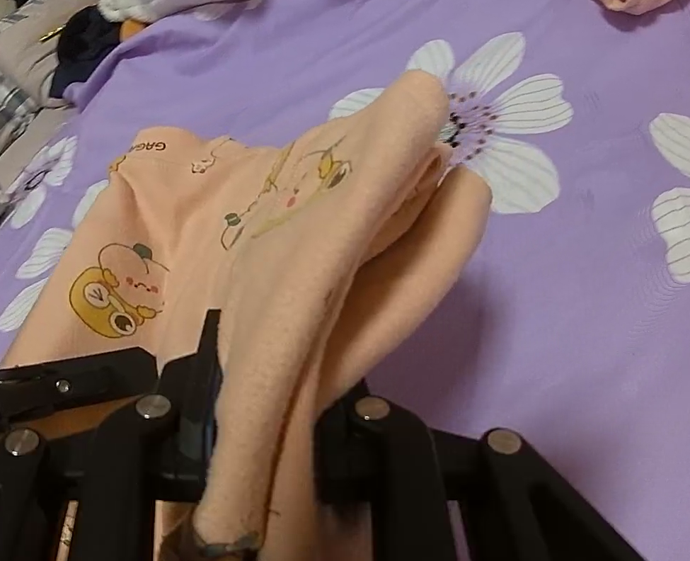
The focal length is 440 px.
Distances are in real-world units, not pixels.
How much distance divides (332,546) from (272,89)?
18.41 inches

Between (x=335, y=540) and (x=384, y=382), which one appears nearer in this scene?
(x=335, y=540)

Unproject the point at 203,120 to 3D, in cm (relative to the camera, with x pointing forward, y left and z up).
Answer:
(46.6, 16.4, 18.7)

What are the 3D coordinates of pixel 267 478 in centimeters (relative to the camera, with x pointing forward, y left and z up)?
(7.1, 1.2, -3.5)

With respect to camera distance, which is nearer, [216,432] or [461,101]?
[216,432]

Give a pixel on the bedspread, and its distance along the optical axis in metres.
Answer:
[617,284], 0.218 metres

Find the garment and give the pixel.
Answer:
(234,234)

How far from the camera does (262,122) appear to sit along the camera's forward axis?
42.3 centimetres

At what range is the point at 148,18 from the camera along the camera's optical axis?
511 mm

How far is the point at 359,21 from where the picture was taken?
42.8 centimetres

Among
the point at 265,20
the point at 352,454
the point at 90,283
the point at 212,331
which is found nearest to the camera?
the point at 352,454

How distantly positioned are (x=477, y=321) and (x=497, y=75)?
243 millimetres

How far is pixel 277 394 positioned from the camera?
0.250 ft

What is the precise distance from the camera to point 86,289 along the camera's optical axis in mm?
150

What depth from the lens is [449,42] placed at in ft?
1.255

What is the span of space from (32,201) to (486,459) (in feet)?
2.098

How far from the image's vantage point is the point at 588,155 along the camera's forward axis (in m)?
0.279

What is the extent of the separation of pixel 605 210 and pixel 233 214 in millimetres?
234

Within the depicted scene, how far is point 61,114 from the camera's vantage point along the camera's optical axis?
27.49 inches
